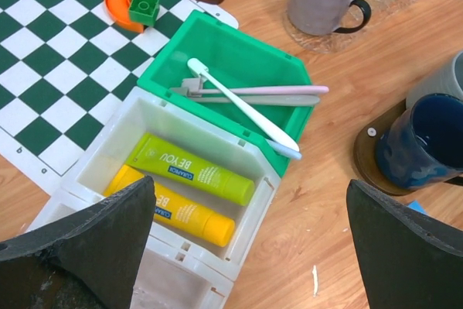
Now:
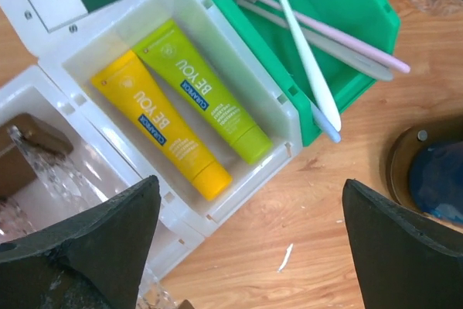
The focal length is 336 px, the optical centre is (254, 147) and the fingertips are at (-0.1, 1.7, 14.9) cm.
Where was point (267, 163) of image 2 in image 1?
[257, 200]
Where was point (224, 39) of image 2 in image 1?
[184, 122]
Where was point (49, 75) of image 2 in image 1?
[70, 191]
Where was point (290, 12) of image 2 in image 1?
[226, 90]
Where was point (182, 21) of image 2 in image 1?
[154, 129]
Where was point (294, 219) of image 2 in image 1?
[305, 243]
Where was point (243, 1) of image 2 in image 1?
[192, 98]
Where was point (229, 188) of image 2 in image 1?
[234, 230]
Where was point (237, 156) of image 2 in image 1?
[231, 203]
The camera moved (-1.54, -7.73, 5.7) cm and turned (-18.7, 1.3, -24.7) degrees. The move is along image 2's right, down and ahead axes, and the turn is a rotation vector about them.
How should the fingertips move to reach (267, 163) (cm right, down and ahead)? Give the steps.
In image 1: (257, 200)
Lens distortion: small
Without the rotation = (257, 200) rotated by (18.7, -1.3, 24.7) degrees = (251, 87)
Parallax in y = 87 - 163 = -76 px
Pixels from centre = 87 - 147 = -60 px
Depth = (focal length * move down - pixels from centre * move ahead) / parallax = (336 * (-7.73) - (-60) * 5.7) / (-76) = (-2597.28 - (-342)) / (-76) = -2255.28 / (-76) = 29.7 cm
Right of the camera = (x - centre x) * depth / focal length = (267 - 254) * 29.7 / 336 = 1.1 cm
Down from the camera = (y - centre y) * depth / focal length = (163 - 147) * 29.7 / 336 = 1.4 cm
From the fingertips = (right, down, depth) - fingertips = (1.1, 1.4, 29.7) - (-0.1, 1.7, 14.9) = (1.2, -0.3, 14.8) cm
Between the fingers? no
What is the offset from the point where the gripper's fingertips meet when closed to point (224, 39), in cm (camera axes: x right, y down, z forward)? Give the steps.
In image 1: (184, 122)
Lens distortion: small
Without the rotation = (184, 122) rotated by (18.7, -1.3, 24.7) degrees = (213, -25)
Parallax in y = -25 - 39 = -64 px
Pixels from centre = -25 - 147 = -172 px
Depth = (focal length * move down - pixels from centre * move ahead) / parallax = (336 * (-7.73) - (-172) * 5.7) / (-64) = (-2597.28 - (-980.4)) / (-64) = -1616.88 / (-64) = 25.3 cm
Right of the camera = (x - centre x) * depth / focal length = (224 - 254) * 25.3 / 336 = -2.3 cm
Down from the camera = (y - centre y) * depth / focal length = (39 - 147) * 25.3 / 336 = -8.1 cm
From the fingertips = (right, down, depth) - fingertips = (-2.3, -8.1, 25.3) - (-0.1, 1.7, 14.9) = (-2.2, -9.8, 10.4) cm
Between the fingers? no
